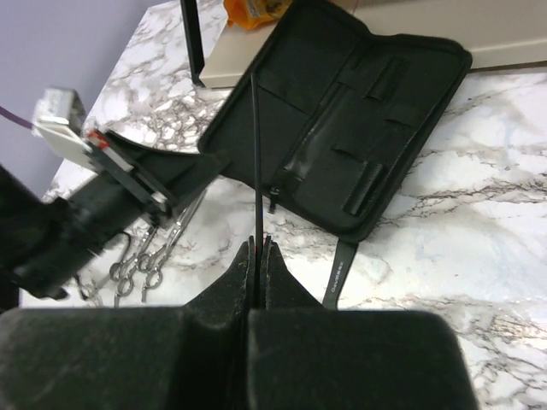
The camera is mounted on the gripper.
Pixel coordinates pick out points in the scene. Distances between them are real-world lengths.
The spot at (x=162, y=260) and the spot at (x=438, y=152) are 35.3 cm apart.
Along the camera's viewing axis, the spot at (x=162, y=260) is 44.3 cm out.
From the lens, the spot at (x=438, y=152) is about 33.0 cm away.
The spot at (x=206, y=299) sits 8.6 cm from the camera.
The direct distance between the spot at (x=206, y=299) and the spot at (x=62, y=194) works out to 67.8 cm.
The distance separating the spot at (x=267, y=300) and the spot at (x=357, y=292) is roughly 24.9 cm.
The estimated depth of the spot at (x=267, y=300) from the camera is 8.5 cm.
